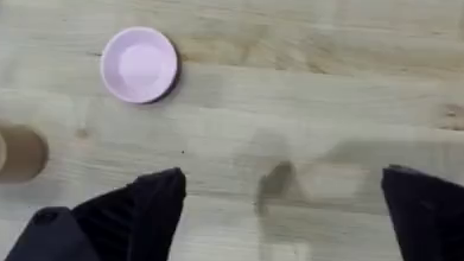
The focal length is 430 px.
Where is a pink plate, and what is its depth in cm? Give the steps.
Position in the image: (139, 58)
Edge pixels: (101, 65), (177, 65)
Size in pixels = 177 - 101 = 76 px
Physical size ≈ 7.9 cm
Distance = focal length · physical size / size in pixels = 430 · 7.9 / 76 = 44.7 cm
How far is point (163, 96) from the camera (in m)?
0.448
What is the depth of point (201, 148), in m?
0.445
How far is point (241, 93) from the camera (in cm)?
44.6
